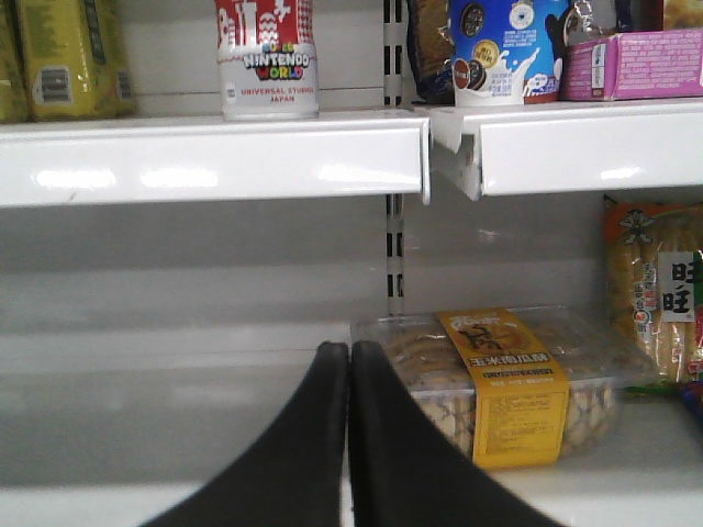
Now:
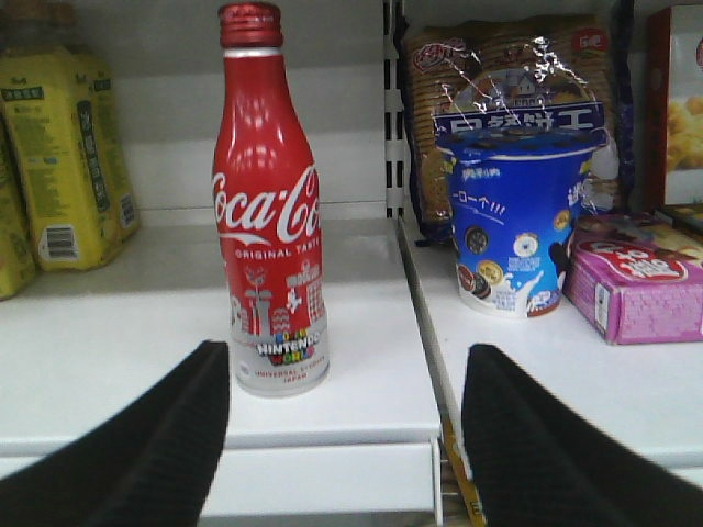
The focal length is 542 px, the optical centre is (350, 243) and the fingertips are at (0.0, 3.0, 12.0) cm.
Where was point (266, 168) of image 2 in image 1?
out of view
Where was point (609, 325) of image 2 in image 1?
[605, 80]
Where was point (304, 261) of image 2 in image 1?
out of view
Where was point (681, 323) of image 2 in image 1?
[680, 72]
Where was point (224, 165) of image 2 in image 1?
out of view
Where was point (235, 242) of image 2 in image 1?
out of view
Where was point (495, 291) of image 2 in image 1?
[491, 75]
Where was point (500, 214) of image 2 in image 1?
out of view
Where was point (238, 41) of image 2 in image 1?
out of view
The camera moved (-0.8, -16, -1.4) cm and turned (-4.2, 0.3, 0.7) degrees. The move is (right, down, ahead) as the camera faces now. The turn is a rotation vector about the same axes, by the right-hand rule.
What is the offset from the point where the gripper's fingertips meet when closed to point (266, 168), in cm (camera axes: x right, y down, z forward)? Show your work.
In image 1: out of view, so can't triangulate
Estimated depth ≈ 24.5 cm
Right of the camera = (x - centre x) · depth / focal length = (266 - 350) · 24.5 / 542 = -3.8 cm
Down from the camera = (y - centre y) · depth / focal length = (168 - 243) · 24.5 / 542 = -3.4 cm
Offset = (right, down, depth) - fingertips = (-3.8, -3.4, 24.5) - (0.0, 3.0, 12.0) = (-3.8, -6.4, 12.5) cm
Is that point where the fingertips would close? no
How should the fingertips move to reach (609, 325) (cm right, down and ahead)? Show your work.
In image 1: (605, 80)
Lens distortion: small
With the camera's turn undone = (605, 80) rotated by (4.2, -0.3, -0.7) degrees = (606, 33)
Parallax in y = 33 - 325 = -292 px
Pixels from centre = 33 - 243 = -210 px
Depth = (focal length · move down - pixels from centre · move ahead) / parallax = (542 · (-16) - (-210) · (-1.4)) / (-292) = (-8672 - 294) / (-292) = -8966 / (-292) = 30.7 cm
Right of the camera ≈ 14.5 cm
Down from the camera ≈ 4.6 cm
Offset = (right, down, depth) - fingertips = (14.5, 4.6, 30.7) - (0.0, 3.0, 12.0) = (14.5, 1.6, 18.7) cm
Is that point where the fingertips would close? no
